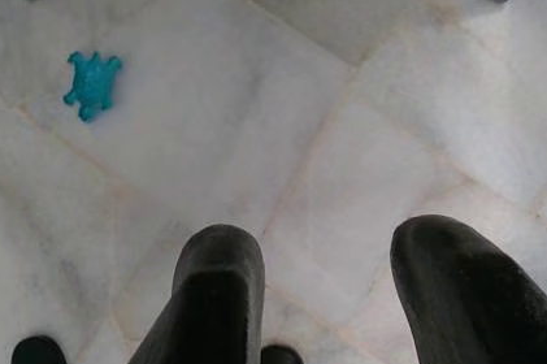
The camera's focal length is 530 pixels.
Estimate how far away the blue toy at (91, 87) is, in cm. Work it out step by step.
Real size ~ 9.0 cm
Endpoints: (87, 120), (96, 52)
Apparent size = sqrt((96 - 87)**2 + (120 - 52)**2) = 69 px
Distance from the camera = focal length * real size / apparent size = 530 * 9.0 / 69 = 69.1 cm
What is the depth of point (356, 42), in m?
0.670
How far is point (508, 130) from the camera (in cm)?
64.6
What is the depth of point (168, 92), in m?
0.681
